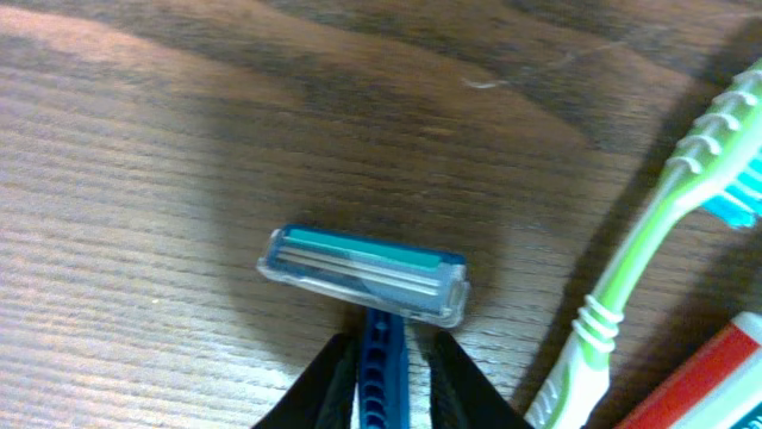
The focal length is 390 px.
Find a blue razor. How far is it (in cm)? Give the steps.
Pixel: (400, 279)
Edges: (356, 303), (372, 239)
Span in the image = √((372 - 356)² + (303 - 239)²) = 66 px
Physical span ≈ 1.4 cm
Distance from the camera = focal length · physical span / span in the image = 390 · 1.4 / 66 = 8.3 cm
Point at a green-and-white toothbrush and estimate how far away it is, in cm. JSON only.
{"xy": [710, 178], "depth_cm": 7.6}
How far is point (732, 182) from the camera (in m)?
0.076
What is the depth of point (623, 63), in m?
0.076
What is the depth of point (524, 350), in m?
0.096
